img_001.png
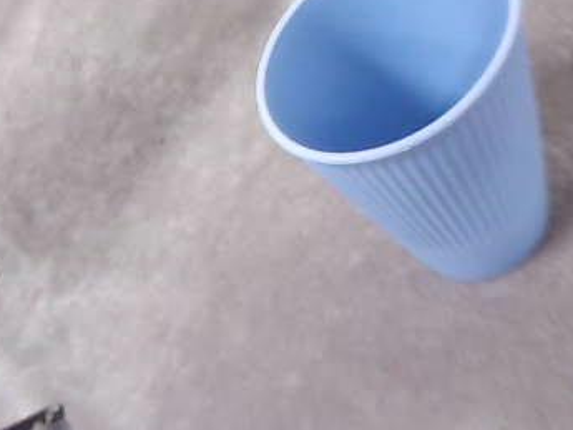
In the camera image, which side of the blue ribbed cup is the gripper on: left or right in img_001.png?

Left.

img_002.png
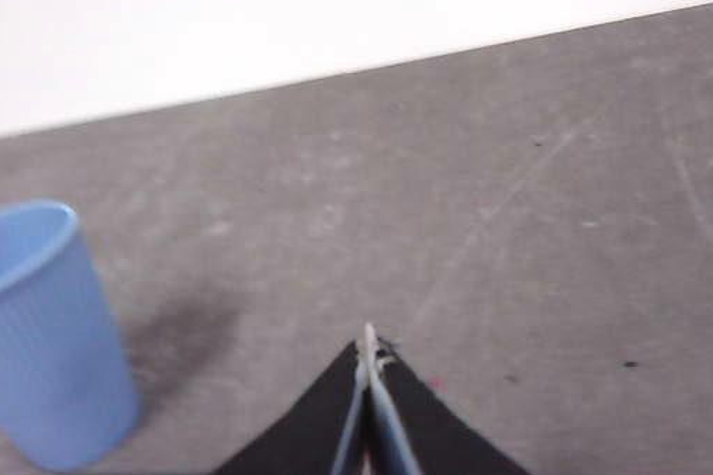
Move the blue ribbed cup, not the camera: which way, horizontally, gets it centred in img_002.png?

Right.

